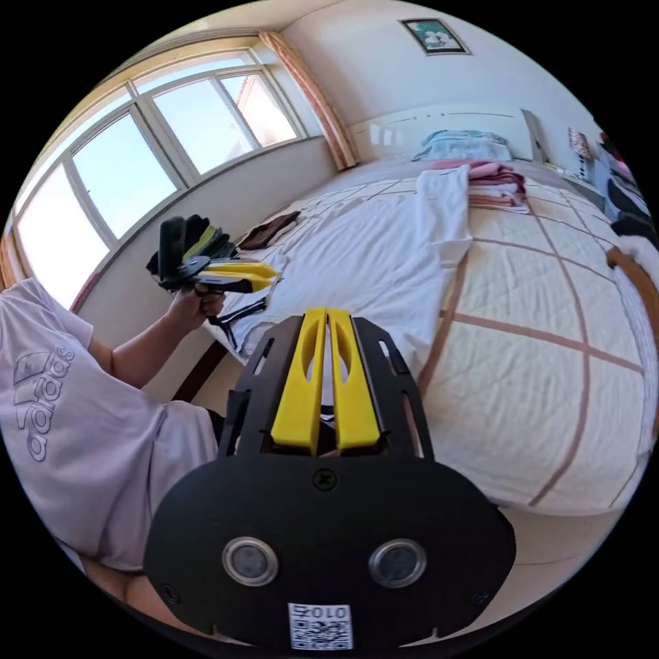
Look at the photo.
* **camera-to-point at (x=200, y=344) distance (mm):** 1639
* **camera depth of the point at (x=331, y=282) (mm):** 422
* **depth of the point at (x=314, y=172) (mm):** 1793
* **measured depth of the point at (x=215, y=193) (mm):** 1228
